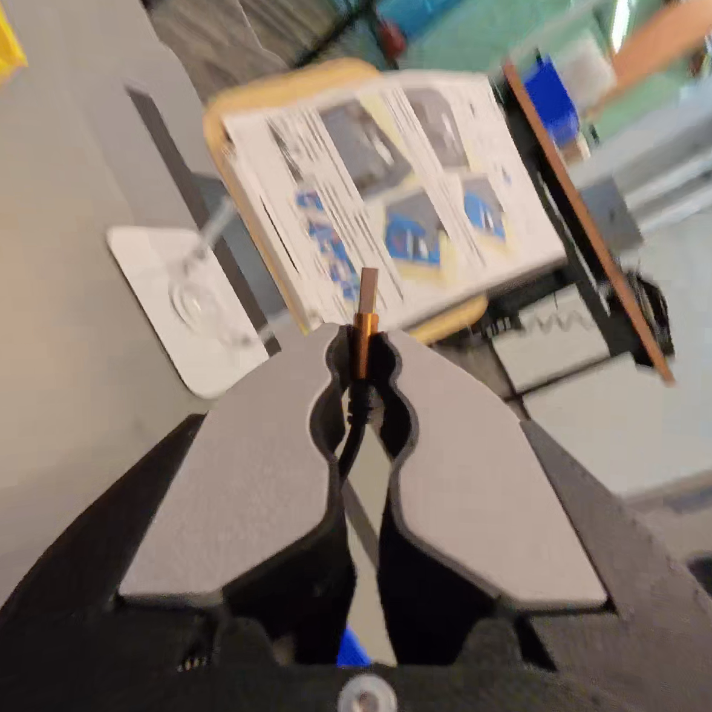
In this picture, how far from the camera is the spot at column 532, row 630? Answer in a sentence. In camera coordinates, the spot at column 532, row 630 has a depth of 59 millimetres.
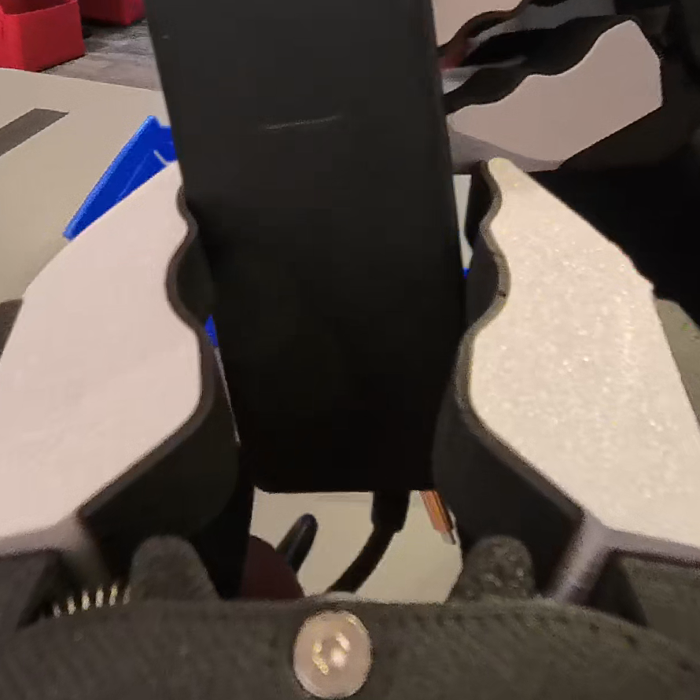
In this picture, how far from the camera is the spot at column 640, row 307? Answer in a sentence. In camera coordinates, the spot at column 640, row 307 has a depth of 89 millimetres.
